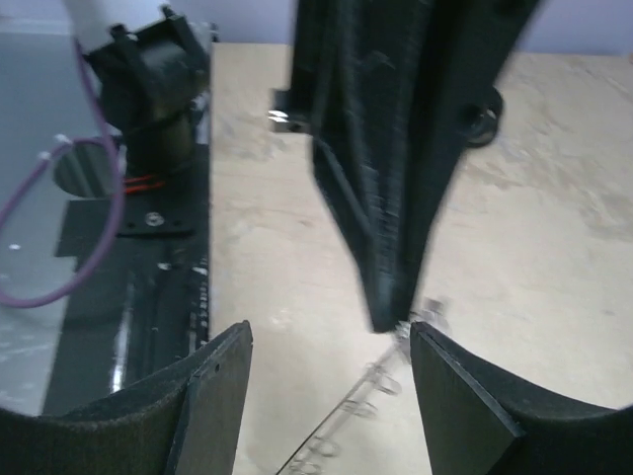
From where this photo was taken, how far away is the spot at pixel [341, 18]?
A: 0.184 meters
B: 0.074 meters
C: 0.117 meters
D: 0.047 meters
C
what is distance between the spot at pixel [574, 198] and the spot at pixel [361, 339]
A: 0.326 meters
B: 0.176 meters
A
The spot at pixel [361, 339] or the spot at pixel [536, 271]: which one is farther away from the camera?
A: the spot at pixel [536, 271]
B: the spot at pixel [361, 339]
A
